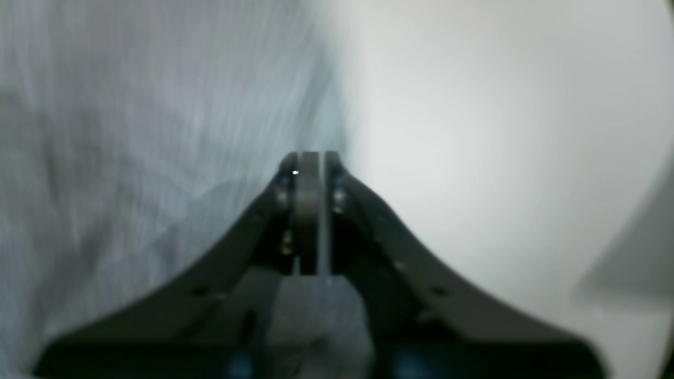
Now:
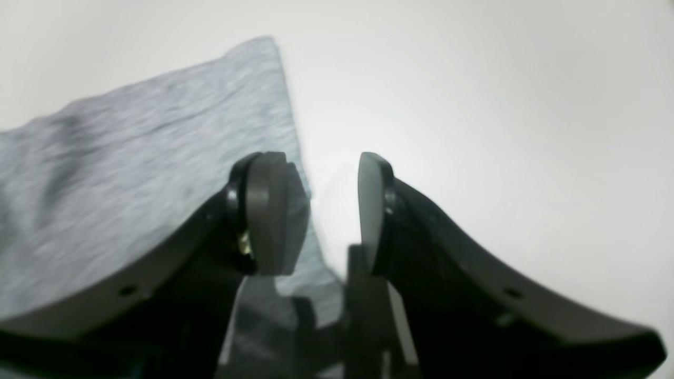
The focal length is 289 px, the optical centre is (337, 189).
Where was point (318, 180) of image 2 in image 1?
out of view
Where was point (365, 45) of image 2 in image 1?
out of view
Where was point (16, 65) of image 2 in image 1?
out of view
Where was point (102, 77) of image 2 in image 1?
out of view
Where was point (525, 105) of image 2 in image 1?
out of view
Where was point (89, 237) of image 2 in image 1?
out of view
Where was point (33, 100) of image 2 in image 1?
out of view
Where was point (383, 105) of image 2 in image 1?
out of view
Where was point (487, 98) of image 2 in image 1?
out of view
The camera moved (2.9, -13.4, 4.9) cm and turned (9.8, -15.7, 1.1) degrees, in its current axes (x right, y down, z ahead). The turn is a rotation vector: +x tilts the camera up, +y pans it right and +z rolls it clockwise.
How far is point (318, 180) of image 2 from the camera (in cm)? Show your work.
Same point in image 1: out of view, so can't triangulate
Estimated depth ≈ 12.6 cm
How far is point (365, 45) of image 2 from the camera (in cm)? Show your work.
Same point in image 1: out of view, so can't triangulate
Estimated depth ≈ 13.3 cm
